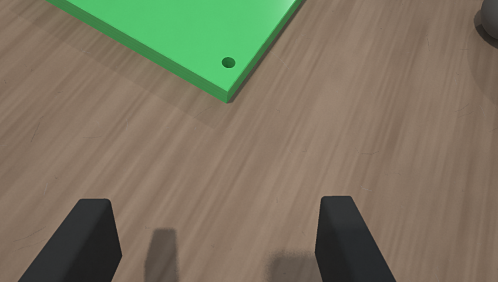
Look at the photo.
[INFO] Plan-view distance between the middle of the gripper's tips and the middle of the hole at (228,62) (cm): 9
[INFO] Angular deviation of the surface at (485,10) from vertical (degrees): 14
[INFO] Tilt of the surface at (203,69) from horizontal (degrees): 0
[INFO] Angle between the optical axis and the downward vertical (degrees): 26
